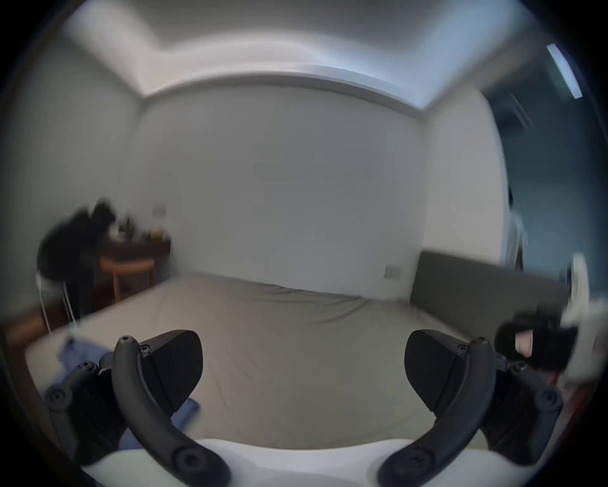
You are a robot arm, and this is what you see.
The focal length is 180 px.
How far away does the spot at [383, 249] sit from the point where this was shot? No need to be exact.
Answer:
1.47 meters.
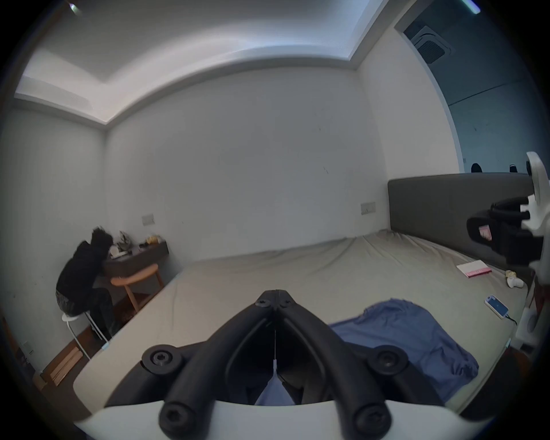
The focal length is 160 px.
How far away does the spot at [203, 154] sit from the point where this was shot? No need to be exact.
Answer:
1.29 meters.
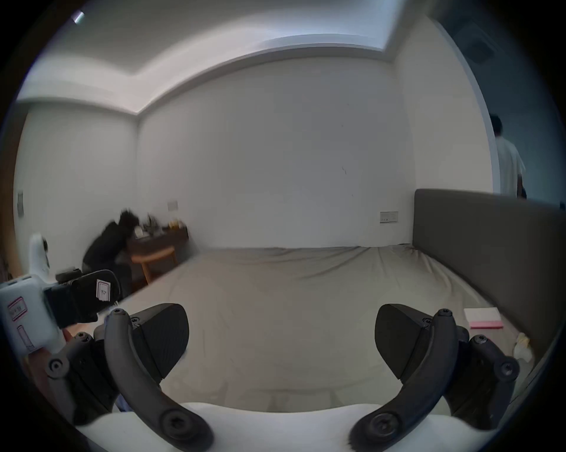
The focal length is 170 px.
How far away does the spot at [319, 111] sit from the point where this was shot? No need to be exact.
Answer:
1.15 meters.
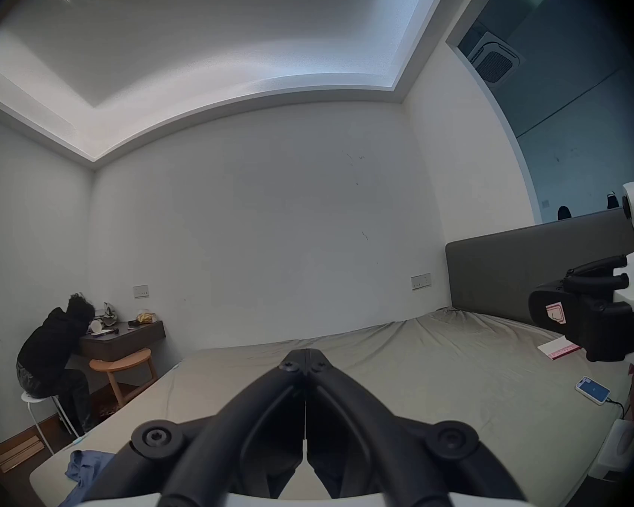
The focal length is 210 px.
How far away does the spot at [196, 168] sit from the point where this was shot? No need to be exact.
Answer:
1.40 meters.
